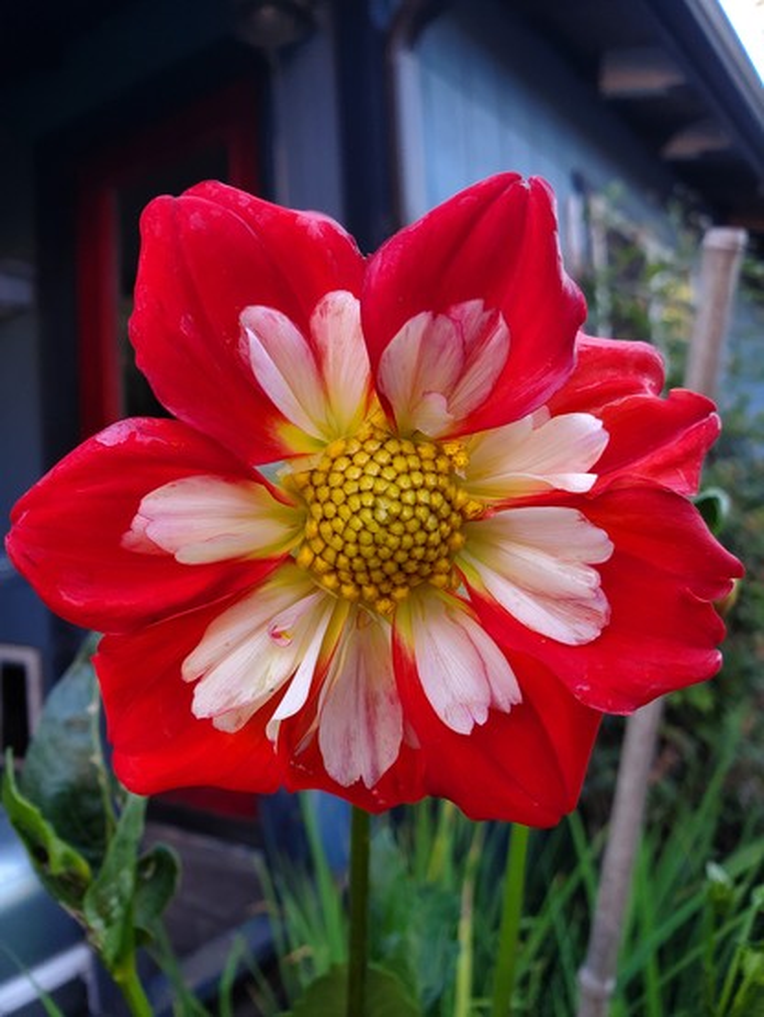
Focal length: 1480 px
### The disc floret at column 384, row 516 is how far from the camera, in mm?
206 millimetres

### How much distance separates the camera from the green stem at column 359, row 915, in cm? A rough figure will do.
21 centimetres

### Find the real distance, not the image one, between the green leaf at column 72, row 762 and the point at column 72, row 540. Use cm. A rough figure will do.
7 centimetres

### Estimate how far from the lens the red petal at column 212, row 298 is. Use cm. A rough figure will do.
20 centimetres

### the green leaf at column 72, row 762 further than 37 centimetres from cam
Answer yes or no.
No

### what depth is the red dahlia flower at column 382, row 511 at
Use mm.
206 millimetres

